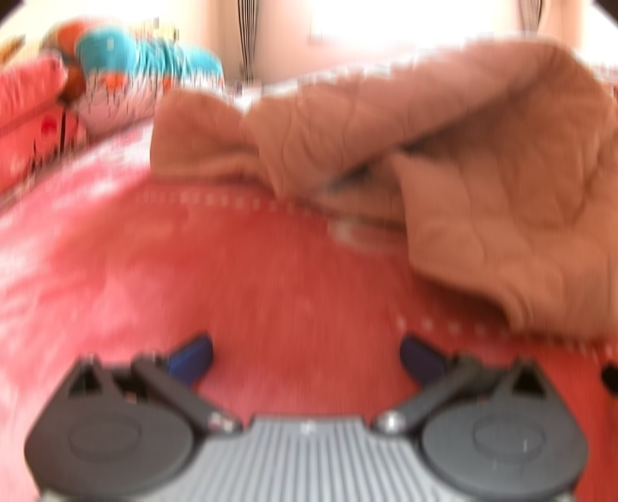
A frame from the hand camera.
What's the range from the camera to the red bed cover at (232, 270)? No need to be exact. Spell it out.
Nineteen centimetres.
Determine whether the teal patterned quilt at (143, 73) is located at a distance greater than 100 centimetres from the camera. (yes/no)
No.
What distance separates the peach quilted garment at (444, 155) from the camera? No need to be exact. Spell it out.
Twenty centimetres.
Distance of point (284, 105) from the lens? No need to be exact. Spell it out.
Nineteen centimetres.
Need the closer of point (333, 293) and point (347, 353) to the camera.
Point (347, 353).
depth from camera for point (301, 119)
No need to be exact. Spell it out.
Nineteen centimetres.
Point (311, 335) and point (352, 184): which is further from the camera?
Point (352, 184).
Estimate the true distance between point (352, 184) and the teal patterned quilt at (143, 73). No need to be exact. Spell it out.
Seventy-seven centimetres.
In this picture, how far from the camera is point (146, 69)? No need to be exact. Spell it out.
Fifty-seven centimetres.
